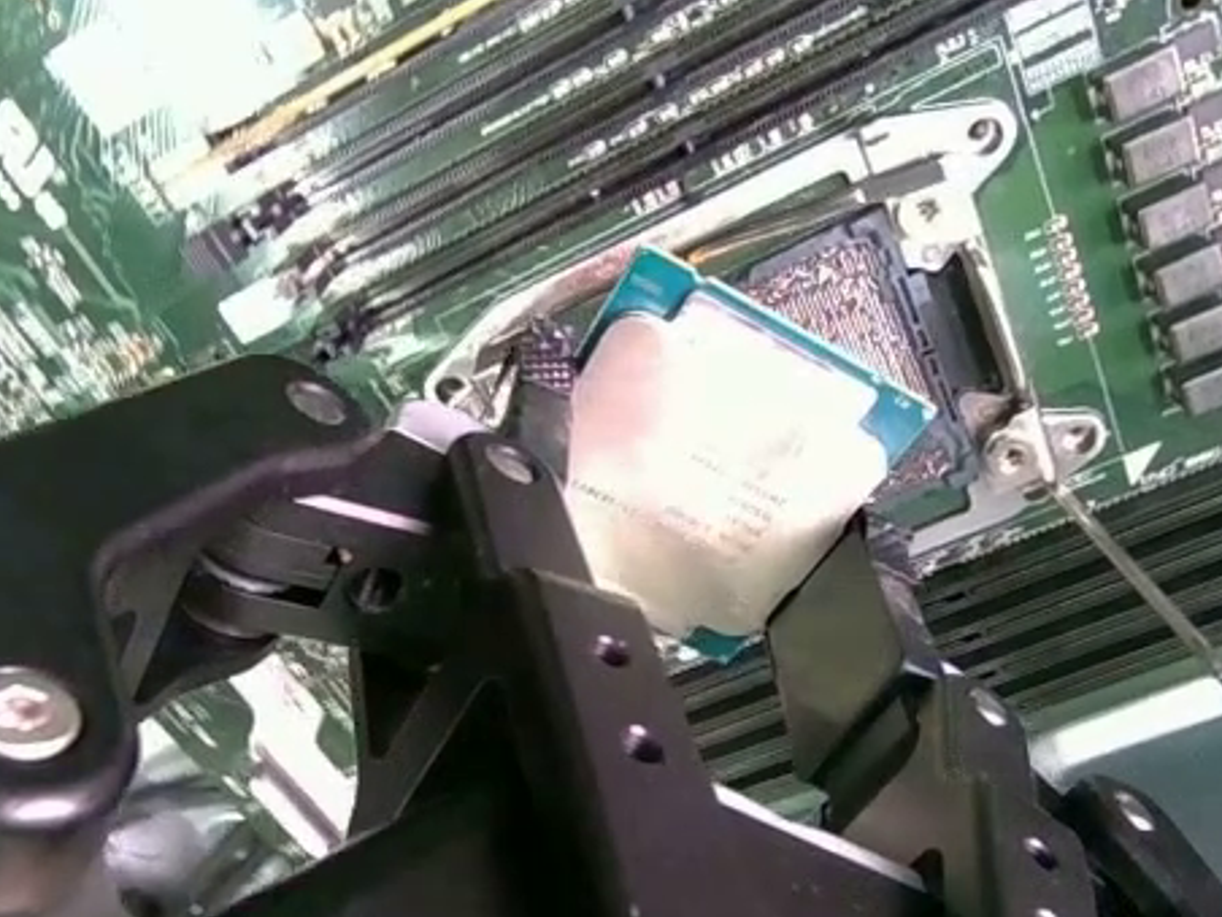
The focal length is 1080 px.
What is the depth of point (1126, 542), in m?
0.195
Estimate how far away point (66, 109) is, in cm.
16.3
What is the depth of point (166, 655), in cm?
9.5
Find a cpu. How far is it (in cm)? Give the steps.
Pixel: (712, 461)
Edges: (574, 384), (833, 540)
Span in pixels = sqrt((833 - 574)^2 + (540 - 384)^2) = 302 px
True span: about 4.2 cm
Depth = focal length * true span / span in pixels = 1080 * 4.2 / 302 = 15.0 cm
